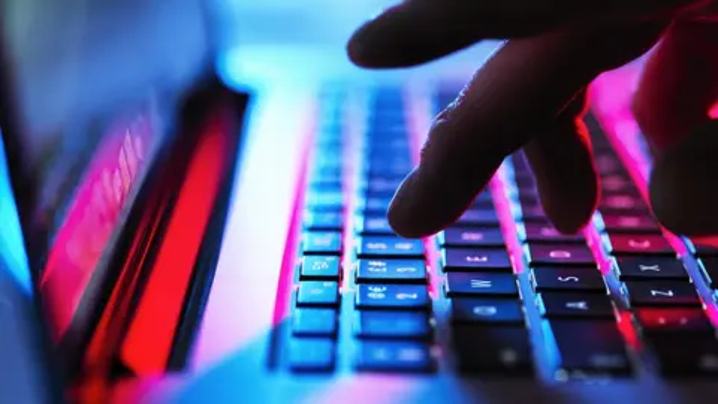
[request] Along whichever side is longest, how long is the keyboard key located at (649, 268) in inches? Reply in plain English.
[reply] The longest visible dimension of the keyboard key located at (649, 268) is 0.6 in.
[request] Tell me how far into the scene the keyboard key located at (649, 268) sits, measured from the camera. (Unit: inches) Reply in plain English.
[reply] The photo places the keyboard key located at (649, 268) at a depth of 11.0 in.
